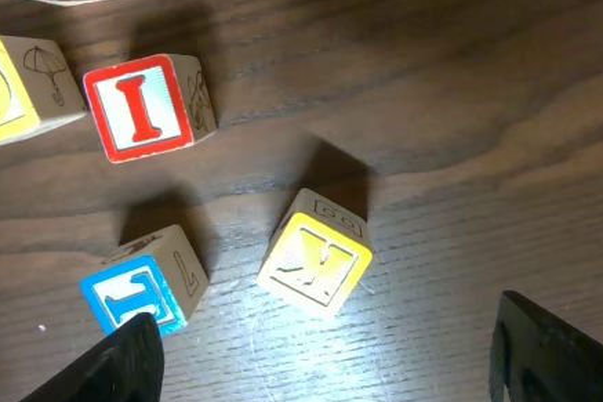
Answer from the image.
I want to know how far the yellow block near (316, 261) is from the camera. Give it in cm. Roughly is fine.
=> 15 cm or so.
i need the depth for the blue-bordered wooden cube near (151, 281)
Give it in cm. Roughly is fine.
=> Somewhere near 16 cm.
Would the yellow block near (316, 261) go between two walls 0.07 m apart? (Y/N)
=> Y
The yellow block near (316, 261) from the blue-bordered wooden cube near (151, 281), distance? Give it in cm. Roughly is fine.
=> 6 cm
